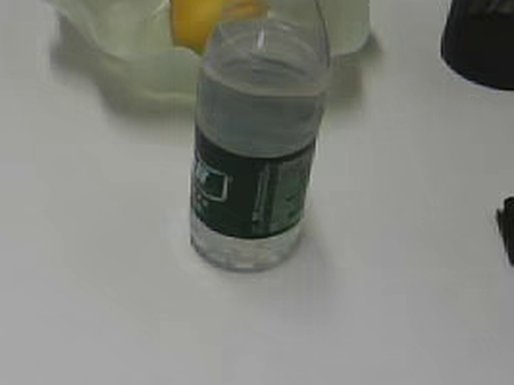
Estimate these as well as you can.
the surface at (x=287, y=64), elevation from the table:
12 cm.
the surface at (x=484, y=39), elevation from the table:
3 cm.
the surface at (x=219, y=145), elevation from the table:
8 cm.
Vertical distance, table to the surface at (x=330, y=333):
0 cm.
